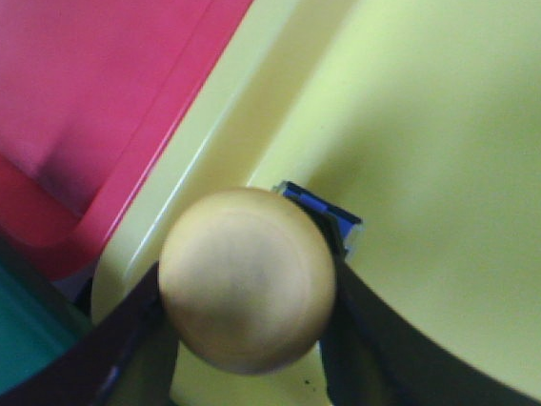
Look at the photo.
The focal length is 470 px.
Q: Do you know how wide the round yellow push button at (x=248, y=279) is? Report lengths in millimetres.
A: That'd be about 35 millimetres.
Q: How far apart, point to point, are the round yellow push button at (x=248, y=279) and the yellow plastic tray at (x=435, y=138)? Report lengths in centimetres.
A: It comes to 10.6 centimetres.
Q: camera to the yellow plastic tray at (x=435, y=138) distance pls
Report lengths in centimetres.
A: I'd say 17.0 centimetres.
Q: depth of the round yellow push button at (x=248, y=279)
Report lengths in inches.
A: That's 3.8 inches.
